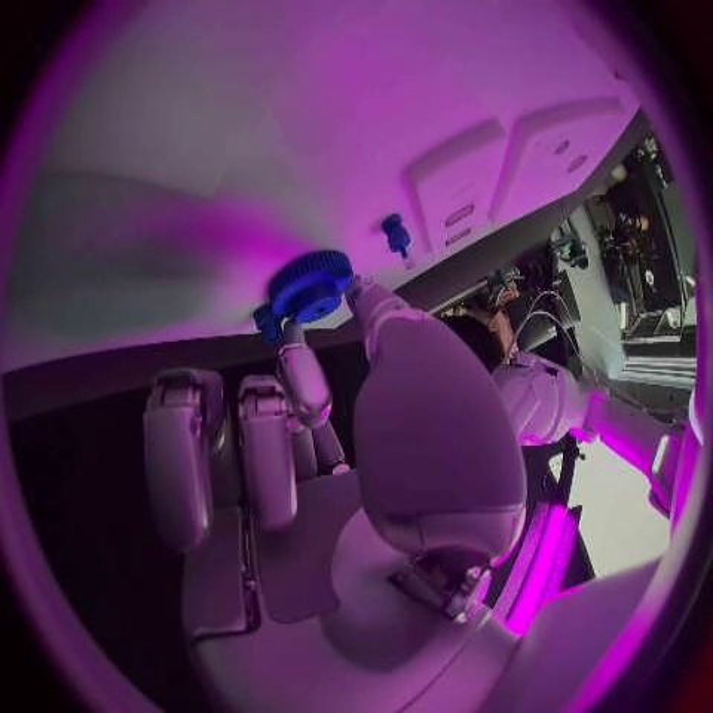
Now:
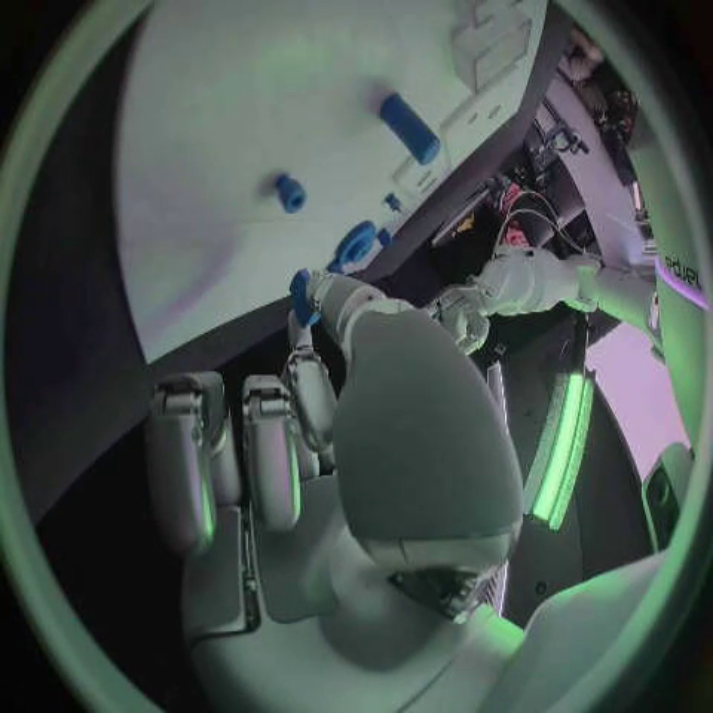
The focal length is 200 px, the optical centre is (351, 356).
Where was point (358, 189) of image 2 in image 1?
[313, 134]
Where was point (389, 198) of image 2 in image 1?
[392, 223]
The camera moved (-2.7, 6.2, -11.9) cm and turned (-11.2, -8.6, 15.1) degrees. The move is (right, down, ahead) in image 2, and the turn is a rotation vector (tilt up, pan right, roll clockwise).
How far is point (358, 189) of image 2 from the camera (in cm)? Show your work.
Match in image 1: (313, 134)
Lens distortion: too large to triangulate
Depth ≈ 15.6 cm
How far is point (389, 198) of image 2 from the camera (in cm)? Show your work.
Match in image 1: (392, 223)
Lens distortion: too large to triangulate
Depth ≈ 20.8 cm
